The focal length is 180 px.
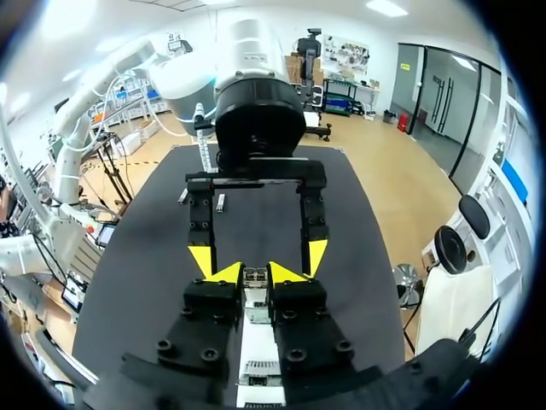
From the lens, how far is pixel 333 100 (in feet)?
9.739

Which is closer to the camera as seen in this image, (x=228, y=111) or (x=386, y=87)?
(x=228, y=111)

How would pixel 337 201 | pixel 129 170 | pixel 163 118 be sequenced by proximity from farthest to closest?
1. pixel 163 118
2. pixel 129 170
3. pixel 337 201

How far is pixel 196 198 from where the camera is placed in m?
0.162

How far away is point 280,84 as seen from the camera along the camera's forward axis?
10.9 centimetres

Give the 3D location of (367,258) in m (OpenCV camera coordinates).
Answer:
(0.217, 0.122, 0.312)

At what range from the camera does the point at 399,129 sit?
2.899m

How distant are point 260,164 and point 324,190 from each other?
33.8cm

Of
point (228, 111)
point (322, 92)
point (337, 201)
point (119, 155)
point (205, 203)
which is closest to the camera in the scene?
point (228, 111)

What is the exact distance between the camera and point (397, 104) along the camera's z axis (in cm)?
299.2

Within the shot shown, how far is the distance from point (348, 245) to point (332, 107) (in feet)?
11.629

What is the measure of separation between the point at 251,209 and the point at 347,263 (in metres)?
0.244

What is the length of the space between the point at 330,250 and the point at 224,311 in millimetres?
310

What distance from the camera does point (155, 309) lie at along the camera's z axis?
24.0cm

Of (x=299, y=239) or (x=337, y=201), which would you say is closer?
(x=299, y=239)

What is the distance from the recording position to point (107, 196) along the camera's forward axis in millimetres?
1592

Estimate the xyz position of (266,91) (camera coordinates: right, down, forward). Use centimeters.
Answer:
(0.3, -7.0, 10.2)

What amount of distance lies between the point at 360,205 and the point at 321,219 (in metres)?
0.324

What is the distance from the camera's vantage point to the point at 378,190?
1550 mm

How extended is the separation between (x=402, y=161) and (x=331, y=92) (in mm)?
2092

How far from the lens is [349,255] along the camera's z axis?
0.321 meters

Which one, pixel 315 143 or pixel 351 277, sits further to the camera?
pixel 315 143

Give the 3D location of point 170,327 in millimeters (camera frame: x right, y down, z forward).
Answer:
(-157, 220, 220)
